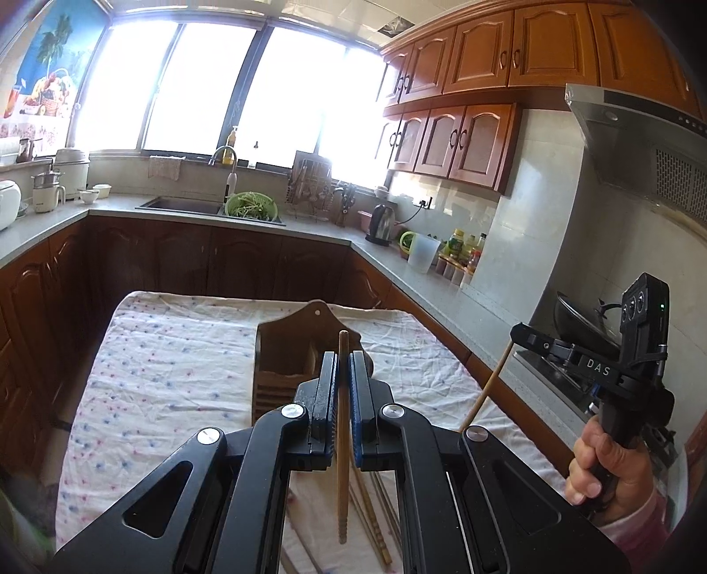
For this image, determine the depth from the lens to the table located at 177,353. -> 16.4 inches
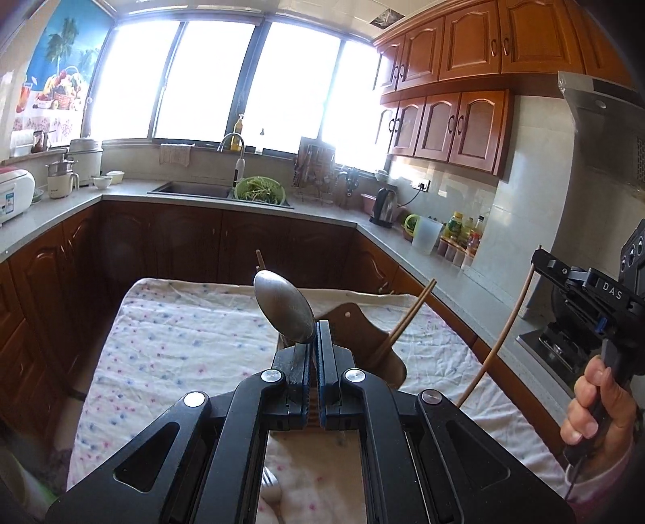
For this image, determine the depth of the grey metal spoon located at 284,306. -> 3.9 inches
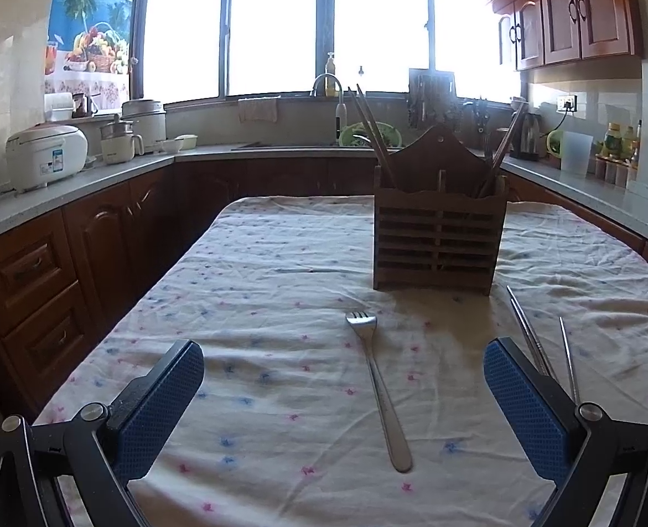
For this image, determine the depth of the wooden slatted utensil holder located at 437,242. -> 13.9 inches
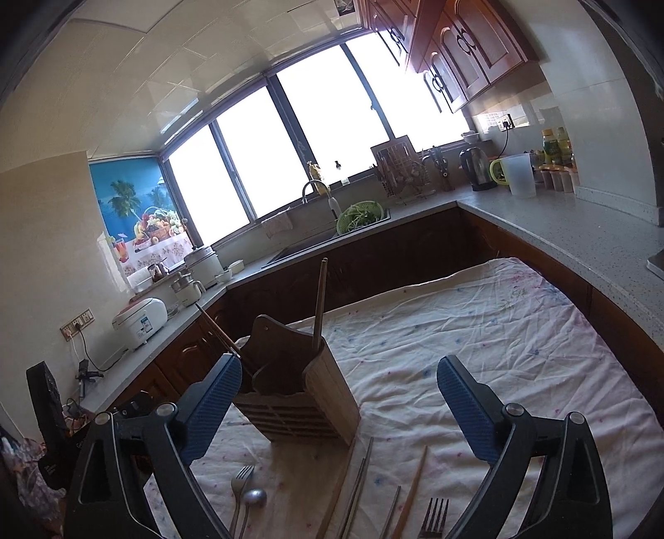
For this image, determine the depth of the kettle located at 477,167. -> 41.1 inches
